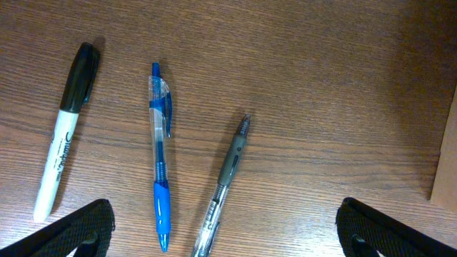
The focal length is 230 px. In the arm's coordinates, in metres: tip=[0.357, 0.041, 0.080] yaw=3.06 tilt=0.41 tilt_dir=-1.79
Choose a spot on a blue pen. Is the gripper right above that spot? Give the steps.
Blue pen: at (161, 109)
Spot straight below the gripper: (221, 167)
Error right in the image ≈ -0.045 m
Error up in the image ≈ 0.044 m
Image right, in the arm's axes = (cos(yaw), sin(yaw)) = (cos(3.06), sin(3.06)) = (-0.997, 0.082)
Image up, in the arm's axes = (-sin(yaw), cos(yaw)) = (-0.082, -0.997)
Move = error right * image right + error up * image up = -0.045 * (-0.997, 0.082) + 0.044 * (-0.082, -0.997) = (0.041, -0.048) m
Goal = tip + move = (0.357, 0.041) + (0.041, -0.048) = (0.398, -0.007) m
Length of the move = sqrt(0.041^2 + (-0.048)^2) = 0.063 m
Lined up (within 0.02 m)? 0.063 >= 0.02, so no
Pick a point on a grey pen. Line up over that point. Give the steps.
Grey pen: at (208, 230)
Spot straight below the gripper: (221, 167)
Error right in the image ≈ -0.009 m
Error up in the image ≈ -0.050 m
Image right, in the arm's axes = (cos(yaw), sin(yaw)) = (cos(3.06), sin(3.06)) = (-0.997, 0.082)
Image up, in the arm's axes = (-sin(yaw), cos(yaw)) = (-0.082, -0.997)
Move = error right * image right + error up * image up = -0.009 * (-0.997, 0.082) + (-0.050) * (-0.082, -0.997) = (0.013, 0.049) m
Goal = tip + move = (0.357, 0.041) + (0.013, 0.049) = (0.370, 0.090) m
Length of the move = sqrt(0.013^2 + 0.049^2) = 0.051 m
Lined up before the move (within 0.02 m)? 0.051 >= 0.02, so no
